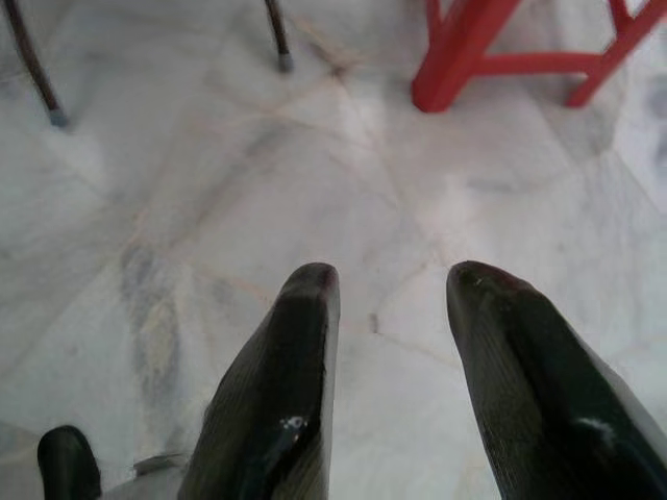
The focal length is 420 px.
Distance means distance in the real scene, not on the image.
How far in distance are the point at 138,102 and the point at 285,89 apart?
0.917ft

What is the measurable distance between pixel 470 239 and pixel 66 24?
893 mm

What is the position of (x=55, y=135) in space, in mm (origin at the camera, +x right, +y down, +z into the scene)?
(-498, -197, 752)

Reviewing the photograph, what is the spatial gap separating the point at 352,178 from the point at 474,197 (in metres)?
0.233

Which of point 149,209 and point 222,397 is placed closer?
point 222,397

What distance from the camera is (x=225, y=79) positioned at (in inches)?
32.06

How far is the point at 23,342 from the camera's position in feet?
2.166

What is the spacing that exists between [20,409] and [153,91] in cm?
58.7

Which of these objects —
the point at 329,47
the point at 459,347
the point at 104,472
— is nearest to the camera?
the point at 459,347

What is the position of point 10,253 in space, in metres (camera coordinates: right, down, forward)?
(-0.527, 0.012, 0.686)

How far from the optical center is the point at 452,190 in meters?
0.790

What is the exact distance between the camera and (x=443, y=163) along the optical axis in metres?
0.804

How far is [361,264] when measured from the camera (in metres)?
0.724

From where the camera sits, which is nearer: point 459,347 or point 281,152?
point 459,347

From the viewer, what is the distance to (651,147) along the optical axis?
2.762ft

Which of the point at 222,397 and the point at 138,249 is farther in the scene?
the point at 138,249

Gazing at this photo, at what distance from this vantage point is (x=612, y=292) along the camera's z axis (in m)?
0.769

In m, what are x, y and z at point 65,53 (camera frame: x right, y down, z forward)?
(-0.525, -0.376, 0.822)

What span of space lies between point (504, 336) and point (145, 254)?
71.3 centimetres

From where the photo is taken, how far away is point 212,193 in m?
0.732

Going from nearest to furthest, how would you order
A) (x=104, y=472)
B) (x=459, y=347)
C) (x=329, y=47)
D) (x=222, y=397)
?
(x=222, y=397) → (x=459, y=347) → (x=104, y=472) → (x=329, y=47)

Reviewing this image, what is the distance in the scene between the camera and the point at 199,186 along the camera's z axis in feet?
2.408

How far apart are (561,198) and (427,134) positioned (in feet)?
0.931
